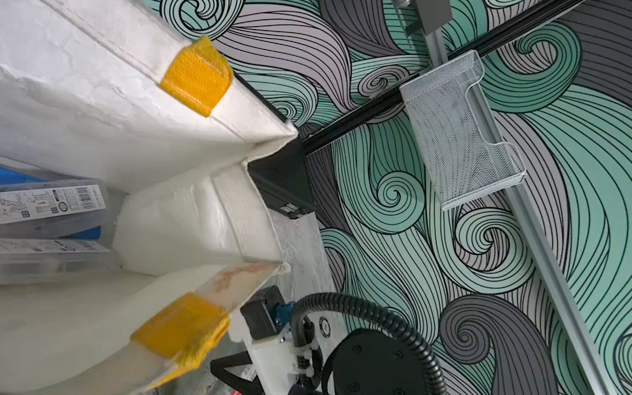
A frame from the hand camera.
The spot at <325, 48> sits deeper in the scene than the spot at <165, 200>, by seventeen inches.
Between the spot at <461, 118> and the spot at <354, 142>, the one lying at greater depth is the spot at <354, 142>.
The spot at <449, 46> sits thirty-one inches from the camera.
Between the spot at <423, 353> and the spot at <404, 300>, the nearer to the camera turns out to be the spot at <423, 353>.
As the crow flies, the spot at <423, 353> to the spot at <449, 46> is twenty-nine inches.
